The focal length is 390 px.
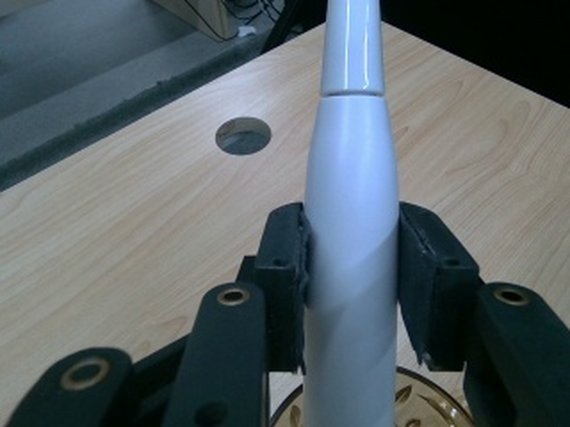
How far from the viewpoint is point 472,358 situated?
7.3 centimetres

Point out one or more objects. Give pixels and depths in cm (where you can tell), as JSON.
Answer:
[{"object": "glass mug", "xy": [417, 401]}, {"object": "electric toothbrush", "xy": [351, 205], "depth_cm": 9.0}]

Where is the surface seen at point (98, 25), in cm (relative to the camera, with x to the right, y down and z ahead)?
(-73.5, -74.6, 156.4)

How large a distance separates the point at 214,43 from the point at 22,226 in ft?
4.452

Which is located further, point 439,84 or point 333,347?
point 439,84

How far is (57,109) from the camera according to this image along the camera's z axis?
127.2cm

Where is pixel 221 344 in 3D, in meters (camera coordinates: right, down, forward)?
(-0.010, 0.021, 0.061)

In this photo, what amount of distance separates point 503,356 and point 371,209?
0.042 meters

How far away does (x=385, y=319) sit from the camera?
0.303 ft

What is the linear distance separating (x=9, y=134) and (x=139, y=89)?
0.404 metres

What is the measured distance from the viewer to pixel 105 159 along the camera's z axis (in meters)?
0.334

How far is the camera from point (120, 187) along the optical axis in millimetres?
315

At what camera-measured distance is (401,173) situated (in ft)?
1.032

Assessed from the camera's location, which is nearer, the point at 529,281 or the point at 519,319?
the point at 519,319

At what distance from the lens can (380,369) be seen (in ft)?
0.304

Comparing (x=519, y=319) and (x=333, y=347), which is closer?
(x=519, y=319)

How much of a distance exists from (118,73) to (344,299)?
150.2 centimetres

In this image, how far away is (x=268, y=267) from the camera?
0.249 feet
